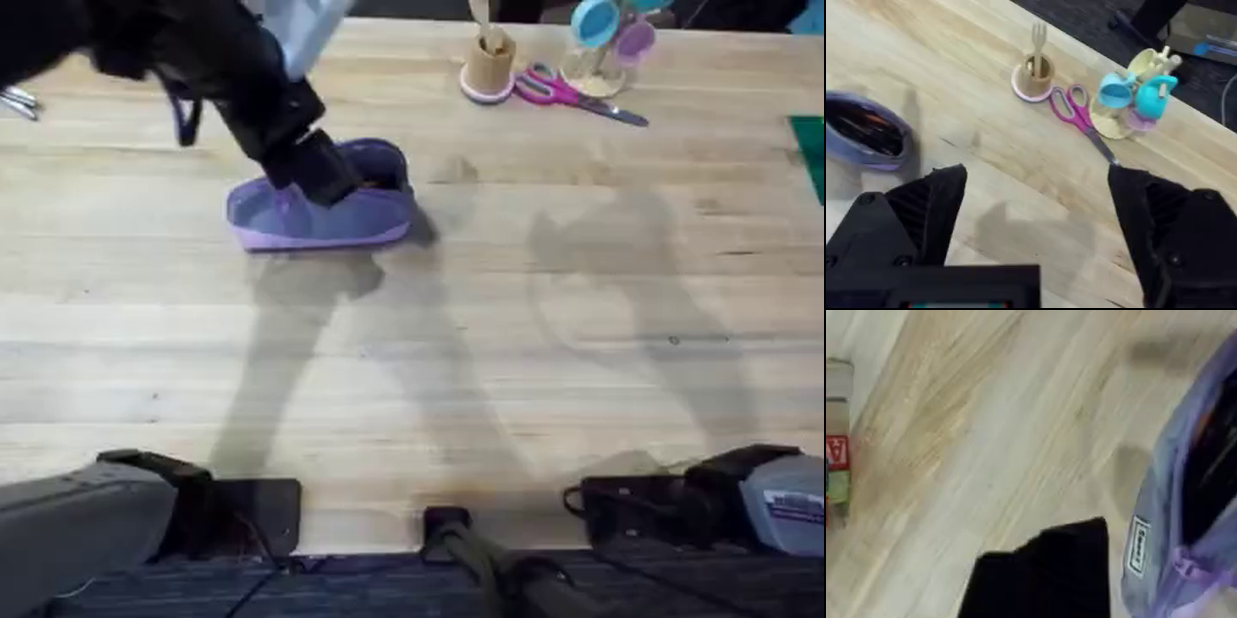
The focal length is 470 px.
<question>depth of the point at (857,550) relative to the small white label at (1138,541), how much more</question>
<answer>Estimated 0.171 m.</answer>
<question>What's the camera's distance to the point at (1007,399)?</question>
<answer>The point at (1007,399) sits about 0.410 m away.</answer>
<question>From where this photo was taken, how far away is the point at (852,473)?</question>
<answer>Close to 0.482 m.</answer>
<question>From where the camera sits, does the lavender-purple fabric pencil pouch at (1234,466) lie nearer than the point at (898,540)? Reply YES or NO.</question>
<answer>YES</answer>
<question>Measure how far the small white label at (1138,541) and the lavender-purple fabric pencil pouch at (1234,466) are from each other.</question>
<answer>Around 0.084 m, point to point.</answer>
<question>Find the distance between the point at (1223,528) and the camera.</question>
<answer>Maybe 0.257 m.</answer>
